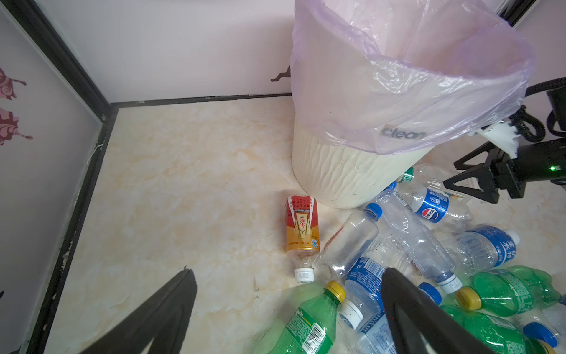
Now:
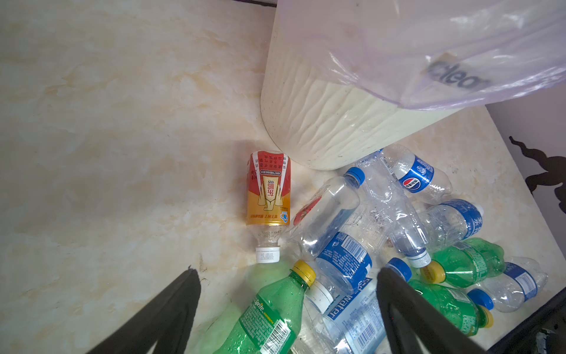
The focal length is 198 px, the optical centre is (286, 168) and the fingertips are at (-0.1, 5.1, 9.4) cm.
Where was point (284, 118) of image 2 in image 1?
[308, 171]
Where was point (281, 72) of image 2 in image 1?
[302, 141]
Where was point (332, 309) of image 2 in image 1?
[363, 325]
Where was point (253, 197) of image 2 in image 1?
[290, 229]
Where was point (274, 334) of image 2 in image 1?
[312, 335]
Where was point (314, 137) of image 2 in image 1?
[331, 181]
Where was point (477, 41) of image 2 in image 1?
[401, 116]
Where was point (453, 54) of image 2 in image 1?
[390, 124]
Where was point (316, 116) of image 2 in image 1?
[328, 167]
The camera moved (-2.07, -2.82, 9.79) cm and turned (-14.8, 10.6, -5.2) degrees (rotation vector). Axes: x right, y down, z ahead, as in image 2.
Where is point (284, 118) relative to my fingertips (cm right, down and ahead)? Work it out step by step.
Same point in image 1: (308, 171)
Lens distortion: small
Without the rotation = (308, 171) rotated by (14.8, -10.6, 5.2) degrees = (273, 119)
Disparity in x = 273 - 284 = -11 px
Pixels from centre = 273 - 286 = -13 px
Depth = (focal length * move right - pixels from centre * move ahead) / disparity = (198 * (-2.07) - (-13) * 9.79) / (-11) = (-409.86 - (-127.27)) / (-11) = -282.59 / (-11) = 25.7 cm
Right of the camera: about -0.2 cm
Down from the camera: about -6.0 cm
Offset = (right, down, depth) - fingertips = (-0.2, -6.0, 25.7) - (-0.1, 5.1, 9.4) = (-0.1, -11.1, 16.3) cm
If I closed now, would that point be between the fingertips? no
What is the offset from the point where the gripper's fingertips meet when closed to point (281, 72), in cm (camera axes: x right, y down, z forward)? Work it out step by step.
Same point in image 1: (302, 141)
Lens distortion: small, but non-square pixels can throw off triangulation
Depth by eye: about 22.3 cm
Right of the camera: about -0.5 cm
Down from the camera: about -10.1 cm
Offset = (right, down, depth) - fingertips = (-0.5, -10.1, 22.3) - (-0.1, 5.1, 9.4) = (-0.4, -15.2, 12.9) cm
If I closed now, would that point be between the fingertips? no
